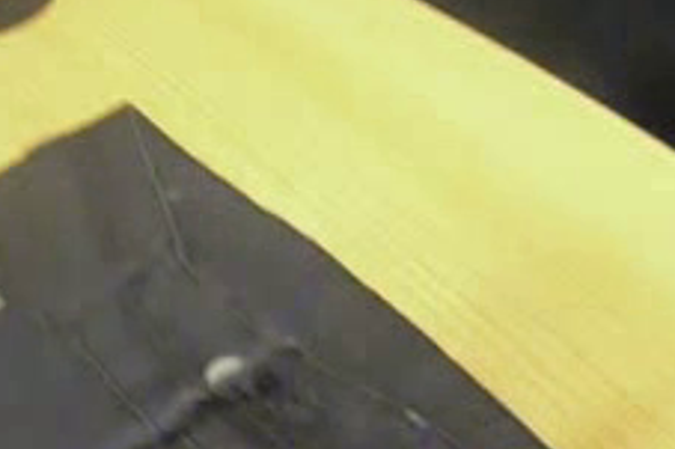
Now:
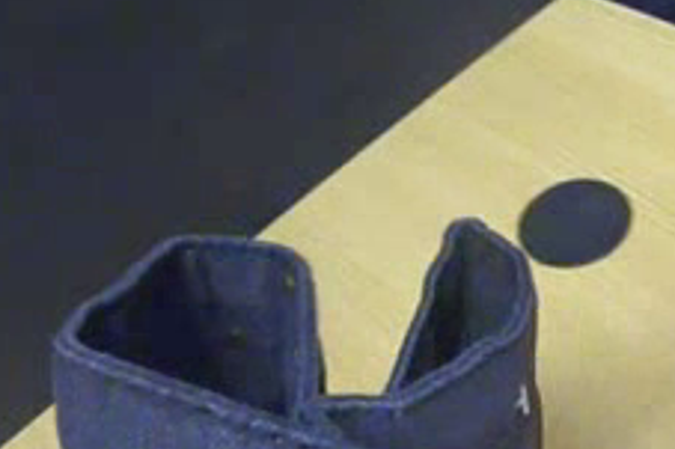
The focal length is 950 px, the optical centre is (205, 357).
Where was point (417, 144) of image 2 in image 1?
out of view
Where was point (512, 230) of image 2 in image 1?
out of view
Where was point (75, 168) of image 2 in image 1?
out of view
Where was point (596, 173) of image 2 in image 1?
out of view
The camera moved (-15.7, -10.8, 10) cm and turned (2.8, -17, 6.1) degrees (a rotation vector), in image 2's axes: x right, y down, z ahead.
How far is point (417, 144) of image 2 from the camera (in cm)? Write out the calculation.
Match in image 1: out of view, so can't triangulate
Depth ≈ 52.8 cm
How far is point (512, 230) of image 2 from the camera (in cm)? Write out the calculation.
Match in image 1: out of view, so can't triangulate
Depth ≈ 45.3 cm
